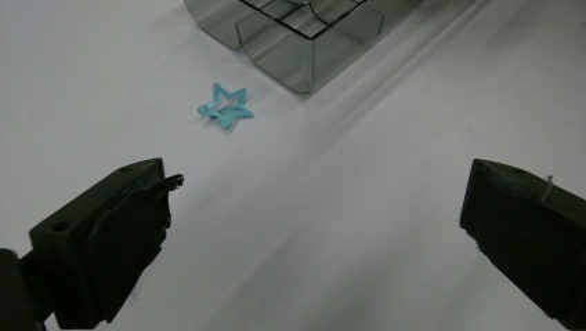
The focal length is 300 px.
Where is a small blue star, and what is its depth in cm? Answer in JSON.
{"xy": [223, 113], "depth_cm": 17.4}
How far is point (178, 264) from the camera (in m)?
0.134
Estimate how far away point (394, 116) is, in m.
0.168
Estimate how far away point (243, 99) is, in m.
0.180
